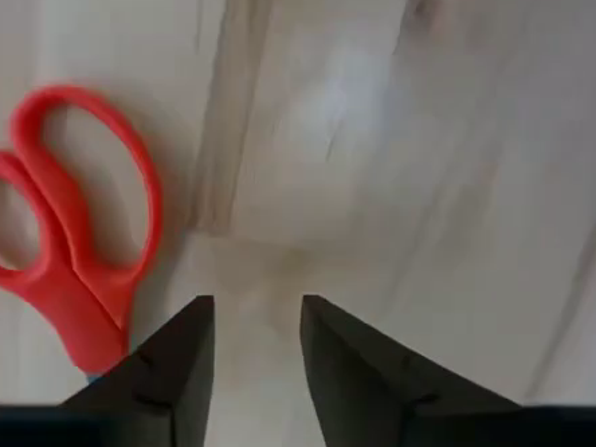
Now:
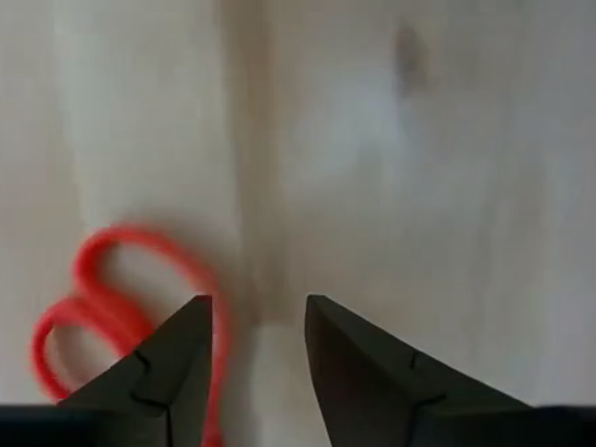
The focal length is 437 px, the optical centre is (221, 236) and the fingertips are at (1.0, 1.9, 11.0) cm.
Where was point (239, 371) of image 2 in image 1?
[162, 270]
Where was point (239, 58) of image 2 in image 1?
out of view
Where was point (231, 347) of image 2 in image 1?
[160, 242]
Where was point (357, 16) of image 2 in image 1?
out of view
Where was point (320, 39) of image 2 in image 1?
out of view
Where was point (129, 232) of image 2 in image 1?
[82, 97]
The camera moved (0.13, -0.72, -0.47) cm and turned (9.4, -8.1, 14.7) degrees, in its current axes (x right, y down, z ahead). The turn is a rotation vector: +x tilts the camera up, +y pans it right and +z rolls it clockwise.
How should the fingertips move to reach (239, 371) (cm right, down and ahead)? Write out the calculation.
Match in image 1: (162, 270)
Lens distortion: small
Without the rotation = (162, 270) rotated by (-9.4, 8.1, -14.7) degrees = (243, 349)
Parallax in y = 349 - 371 = -22 px
Pixels from centre = 349 - 236 = 113 px
Depth = (focal length · move down - pixels from centre · move ahead) / parallax = (437 · (-0.72) - 113 · (-0.47)) / (-22) = (-314.64 - (-53.11)) / (-22) = -261.53 / (-22) = 11.9 cm
Right of the camera = (x - centre x) · depth / focal length = (239 - 221) · 11.9 / 437 = 0.5 cm
Down from the camera = (y - centre y) · depth / focal length = (371 - 236) · 11.9 / 437 = 3.7 cm
From the fingertips = (right, down, depth) - fingertips = (0.5, 3.7, 11.9) - (1.0, 1.9, 11.0) = (-0.5, 1.8, 0.9) cm
Would the fingertips close on that exact spot? no
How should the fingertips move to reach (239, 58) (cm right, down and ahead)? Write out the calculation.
Match in image 1: out of view, so can't triangulate
Depth ≈ 11.5 cm
Right of the camera = (x - centre x) · depth / focal length = (239 - 221) · 11.5 / 437 = 0.5 cm
Down from the camera = (y - centre y) · depth / focal length = (58 - 236) · 11.5 / 437 = -4.7 cm
From the fingertips = (right, down, depth) - fingertips = (0.5, -4.7, 11.5) - (1.0, 1.9, 11.0) = (-0.5, -6.6, 0.5) cm
Would the fingertips close on that exact spot? no
